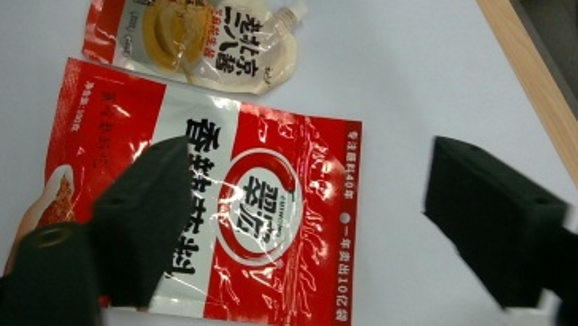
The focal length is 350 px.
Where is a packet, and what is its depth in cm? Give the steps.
Pixel: (221, 48)
Opposite edges: (90, 10), (295, 53)
Apparent span = sqrt((295 - 90)**2 + (53 - 10)**2) = 209 px
Real span ~ 16.1 cm
Depth = focal length * real span / apparent span = 350 * 16.1 / 209 = 27.0 cm
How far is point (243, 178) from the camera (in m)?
0.256
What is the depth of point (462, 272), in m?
0.291
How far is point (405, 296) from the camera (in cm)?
27.1
